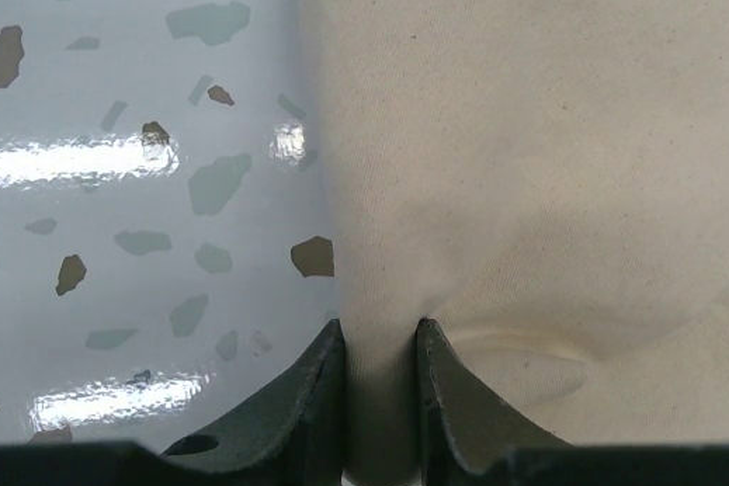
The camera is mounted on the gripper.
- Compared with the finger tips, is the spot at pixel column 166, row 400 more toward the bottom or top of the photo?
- The spot at pixel column 166, row 400 is closer to the bottom edge than the finger tips.
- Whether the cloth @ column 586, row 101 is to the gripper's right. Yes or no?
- yes
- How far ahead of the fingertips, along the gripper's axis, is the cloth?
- That'd be 6.4 centimetres.
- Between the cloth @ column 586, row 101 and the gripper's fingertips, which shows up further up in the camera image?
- In the camera image, the cloth @ column 586, row 101 appears further up.
